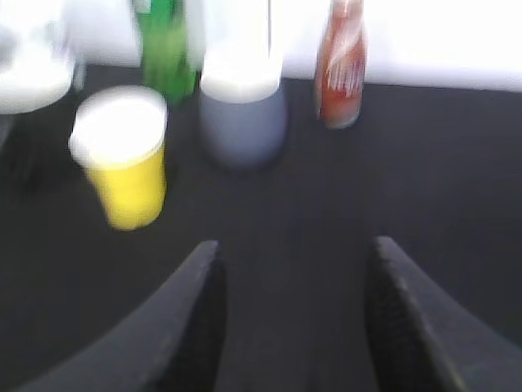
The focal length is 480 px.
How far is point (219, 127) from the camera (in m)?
0.429
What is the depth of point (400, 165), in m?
0.441
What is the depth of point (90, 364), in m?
0.068
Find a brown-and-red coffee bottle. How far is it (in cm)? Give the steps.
Pixel: (341, 60)
Edges: (320, 48), (365, 53)
Size in the image = √((365 - 320)² + (53 - 48)²) = 45 px
True size ≈ 4.8 cm
Distance = focal length × true size / size in the image = 480 × 4.8 / 45 = 51.2 cm
